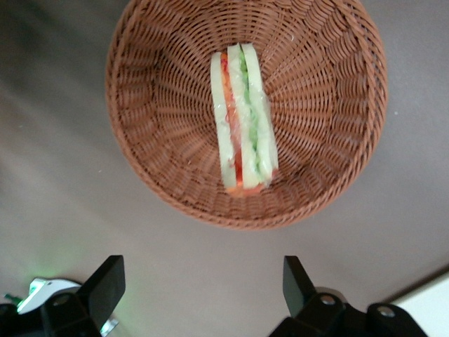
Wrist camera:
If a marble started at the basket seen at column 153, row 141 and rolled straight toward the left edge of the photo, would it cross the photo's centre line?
no

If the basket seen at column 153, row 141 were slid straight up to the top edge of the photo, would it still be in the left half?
yes

